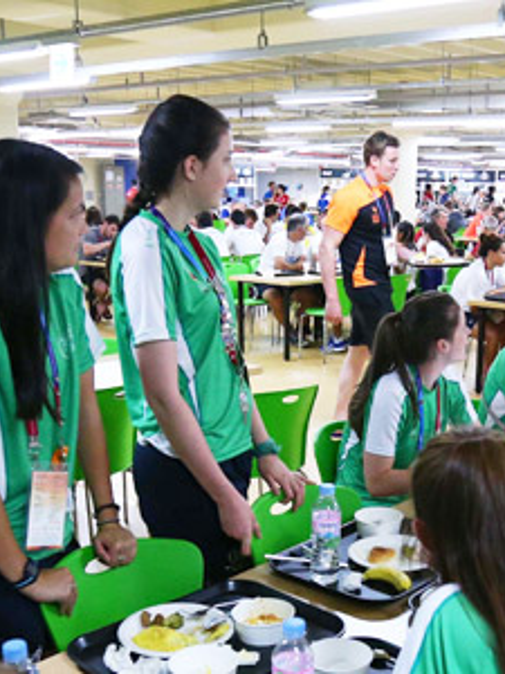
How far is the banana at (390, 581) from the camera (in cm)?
177.7
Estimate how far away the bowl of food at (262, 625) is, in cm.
163.0
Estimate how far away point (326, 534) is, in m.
1.931
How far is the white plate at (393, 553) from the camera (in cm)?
194.0
